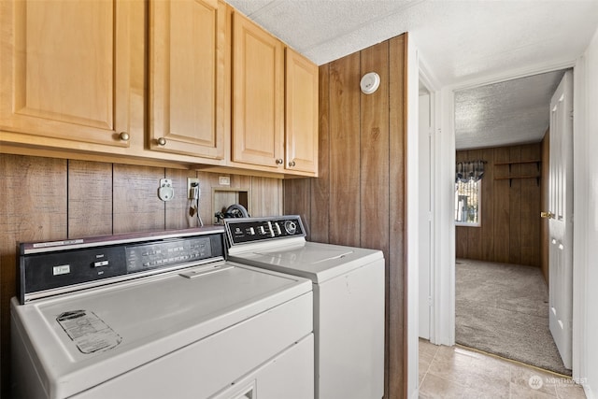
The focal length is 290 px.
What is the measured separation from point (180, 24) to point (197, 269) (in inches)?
41.0

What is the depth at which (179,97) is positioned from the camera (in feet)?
3.85

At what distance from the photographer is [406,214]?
163 centimetres

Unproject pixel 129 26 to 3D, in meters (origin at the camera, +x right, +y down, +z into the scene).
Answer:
(-0.61, -0.63, 1.04)

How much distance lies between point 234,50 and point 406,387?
6.72 ft

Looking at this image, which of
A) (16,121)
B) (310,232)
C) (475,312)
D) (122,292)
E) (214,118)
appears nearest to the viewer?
(16,121)

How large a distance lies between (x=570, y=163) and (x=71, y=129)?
284cm

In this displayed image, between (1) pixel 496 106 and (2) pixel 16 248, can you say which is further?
(1) pixel 496 106

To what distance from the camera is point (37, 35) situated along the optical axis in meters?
0.84

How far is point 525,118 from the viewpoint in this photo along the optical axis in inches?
146

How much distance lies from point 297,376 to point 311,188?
1.23 metres

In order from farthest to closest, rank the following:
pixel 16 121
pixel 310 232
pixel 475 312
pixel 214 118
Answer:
pixel 475 312 → pixel 310 232 → pixel 214 118 → pixel 16 121

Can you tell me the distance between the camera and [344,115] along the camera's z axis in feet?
6.14

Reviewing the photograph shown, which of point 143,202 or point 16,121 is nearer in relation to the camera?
point 16,121

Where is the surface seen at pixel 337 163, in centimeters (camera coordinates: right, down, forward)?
(26, -24, 192)

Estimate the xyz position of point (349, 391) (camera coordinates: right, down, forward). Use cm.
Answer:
(24, 89, 133)

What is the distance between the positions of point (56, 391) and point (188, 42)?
47.9 inches

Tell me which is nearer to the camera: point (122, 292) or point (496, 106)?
point (122, 292)

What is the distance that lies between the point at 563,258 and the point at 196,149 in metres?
2.62

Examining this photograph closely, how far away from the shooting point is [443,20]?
5.03 feet

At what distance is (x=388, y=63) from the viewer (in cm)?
170

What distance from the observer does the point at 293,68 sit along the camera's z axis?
5.82 ft

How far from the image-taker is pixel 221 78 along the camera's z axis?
1343 mm
